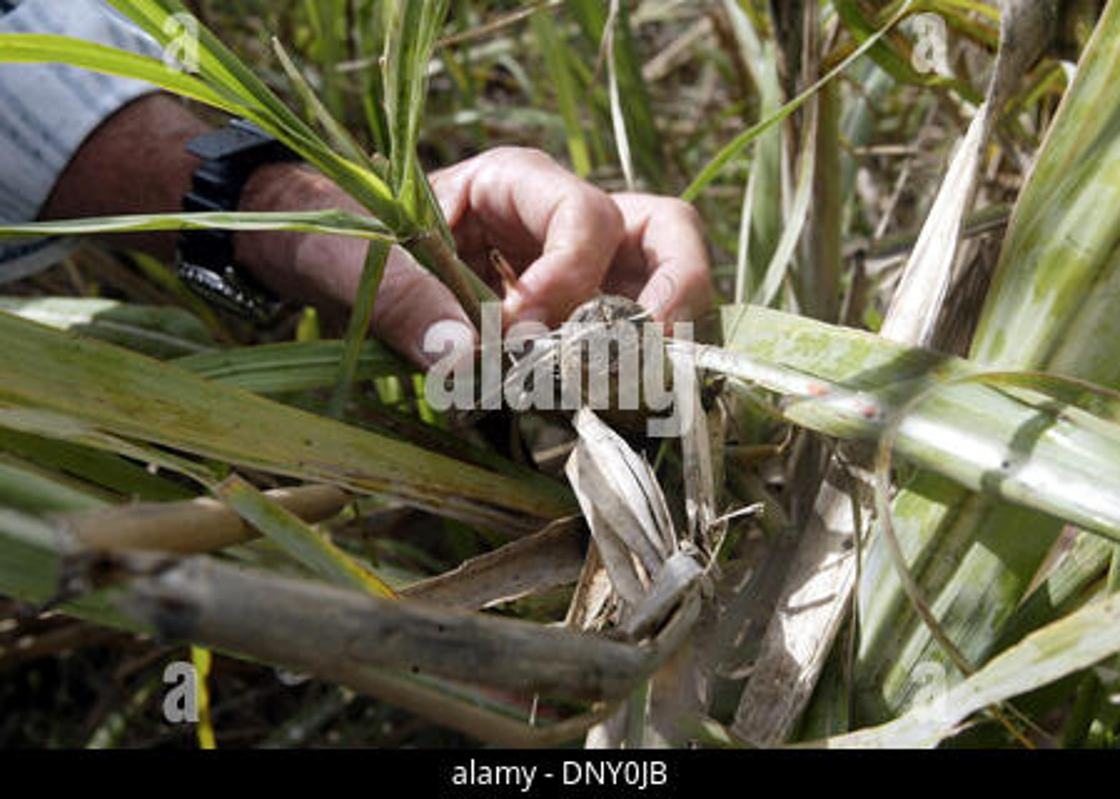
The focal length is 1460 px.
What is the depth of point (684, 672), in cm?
32.0
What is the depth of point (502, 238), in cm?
46.8
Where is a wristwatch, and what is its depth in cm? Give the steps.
Position in the image: (225, 196)
Endpoints: (223, 308), (233, 121)
Apparent span = sqrt((233 - 223)**2 + (308 - 121)**2) = 187 px
Actual span ~ 6.0 cm
Distance = focal length * actual span / apparent span = 1460 * 6.0 / 187 = 46.8 cm
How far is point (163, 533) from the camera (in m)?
0.298
